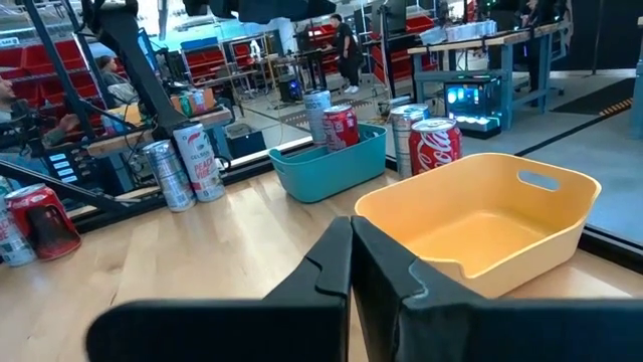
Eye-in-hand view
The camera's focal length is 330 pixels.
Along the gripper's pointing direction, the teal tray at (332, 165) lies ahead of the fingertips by 39.5 cm.
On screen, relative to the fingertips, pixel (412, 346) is lower.
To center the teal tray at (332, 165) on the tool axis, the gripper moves 0.6 cm to the right and 10.5 cm down.
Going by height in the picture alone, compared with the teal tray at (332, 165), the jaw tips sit lower.
